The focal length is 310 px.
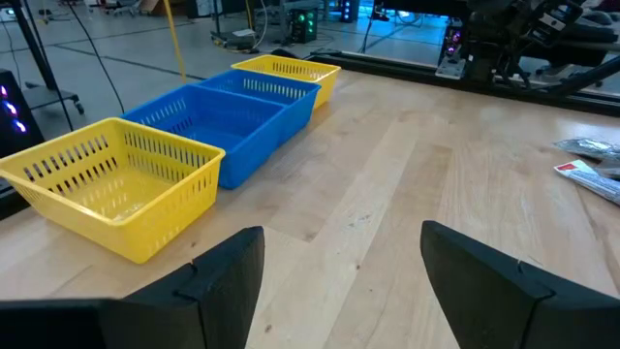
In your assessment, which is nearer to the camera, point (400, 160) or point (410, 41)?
point (400, 160)

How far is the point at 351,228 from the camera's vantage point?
29.2 cm

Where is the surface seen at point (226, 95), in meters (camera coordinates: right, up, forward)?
(-0.107, 0.102, 0.387)

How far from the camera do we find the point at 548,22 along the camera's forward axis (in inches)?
17.38

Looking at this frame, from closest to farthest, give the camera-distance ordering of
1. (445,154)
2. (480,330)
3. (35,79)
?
(480,330), (445,154), (35,79)

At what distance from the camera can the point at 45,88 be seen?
2.55m

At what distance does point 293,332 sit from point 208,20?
20.461 feet

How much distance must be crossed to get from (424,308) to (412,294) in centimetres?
1.4

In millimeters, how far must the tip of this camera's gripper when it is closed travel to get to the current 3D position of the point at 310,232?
178

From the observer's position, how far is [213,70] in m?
3.50

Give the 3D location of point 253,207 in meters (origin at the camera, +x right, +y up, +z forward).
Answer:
(-0.059, -0.030, 0.311)

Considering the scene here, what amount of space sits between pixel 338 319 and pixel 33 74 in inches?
142.96

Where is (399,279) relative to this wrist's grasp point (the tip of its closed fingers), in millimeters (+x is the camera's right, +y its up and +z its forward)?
(58, -61, 136)

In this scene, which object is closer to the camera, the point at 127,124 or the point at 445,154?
the point at 127,124

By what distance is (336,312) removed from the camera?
22.0cm

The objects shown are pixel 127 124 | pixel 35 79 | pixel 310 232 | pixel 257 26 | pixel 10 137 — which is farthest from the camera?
pixel 257 26

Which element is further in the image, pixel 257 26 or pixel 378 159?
pixel 257 26

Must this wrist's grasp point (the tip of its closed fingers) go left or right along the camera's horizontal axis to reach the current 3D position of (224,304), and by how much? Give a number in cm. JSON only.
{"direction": "left", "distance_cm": 3.0}

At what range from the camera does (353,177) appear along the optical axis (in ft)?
1.18

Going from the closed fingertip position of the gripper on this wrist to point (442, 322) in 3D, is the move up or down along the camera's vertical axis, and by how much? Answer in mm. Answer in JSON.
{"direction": "down", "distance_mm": 81}

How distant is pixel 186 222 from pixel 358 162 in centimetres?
21.2

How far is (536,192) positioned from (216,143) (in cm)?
38.2

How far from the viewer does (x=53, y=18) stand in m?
4.89

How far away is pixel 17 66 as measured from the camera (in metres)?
2.79

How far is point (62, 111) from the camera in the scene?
2454 mm

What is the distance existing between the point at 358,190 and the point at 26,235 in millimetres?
308

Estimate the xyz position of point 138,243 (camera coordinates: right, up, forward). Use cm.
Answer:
(-12.6, -4.8, 22.5)
